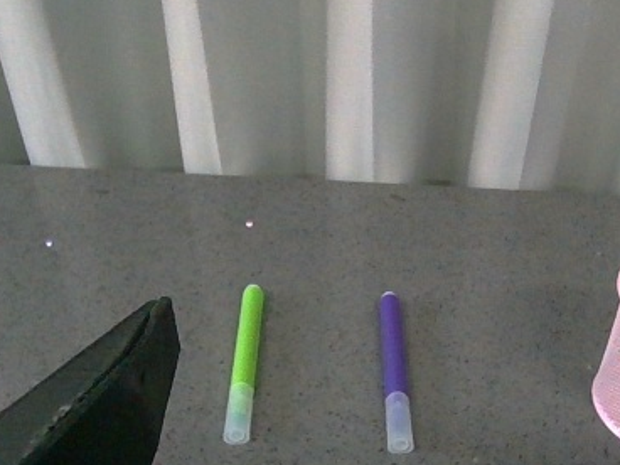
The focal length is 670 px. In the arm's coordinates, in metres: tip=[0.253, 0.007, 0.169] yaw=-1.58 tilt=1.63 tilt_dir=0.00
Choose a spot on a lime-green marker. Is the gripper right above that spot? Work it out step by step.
Lime-green marker: pixel (243, 363)
Spot straight below the gripper: below the image
Error right in the image ≈ -0.094 m
Error up in the image ≈ 0.265 m
Image right, in the arm's axes = (cos(yaw), sin(yaw)) = (cos(-1.58), sin(-1.58)) = (-0.009, -1.000)
Image up, in the arm's axes = (-sin(yaw), cos(yaw)) = (1.000, -0.009)
Move = error right * image right + error up * image up = -0.094 * (-0.009, -1.000) + 0.265 * (1.000, -0.009) = (0.266, 0.092) m
Goal = tip + move = (0.253, 0.007) + (0.266, 0.092) = (0.519, 0.099) m
Length of the move = sqrt(0.266^2 + 0.092^2) = 0.281 m
Lined up (within 0.02 m)? 0.281 >= 0.02, so no
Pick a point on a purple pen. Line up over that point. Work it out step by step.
Purple pen: pixel (393, 369)
Spot straight below the gripper: below the image
Error right in the image ≈ 0.007 m
Error up in the image ≈ 0.266 m
Image right, in the arm's axes = (cos(yaw), sin(yaw)) = (cos(-1.58), sin(-1.58)) = (-0.009, -1.000)
Image up, in the arm's axes = (-sin(yaw), cos(yaw)) = (1.000, -0.009)
Move = error right * image right + error up * image up = 0.007 * (-0.009, -1.000) + 0.266 * (1.000, -0.009) = (0.266, -0.009) m
Goal = tip + move = (0.253, 0.007) + (0.266, -0.009) = (0.519, -0.002) m
Length of the move = sqrt(0.266^2 + (-0.009)^2) = 0.266 m
Lined up to begin with (within 0.02 m)? 0.266 >= 0.02, so no
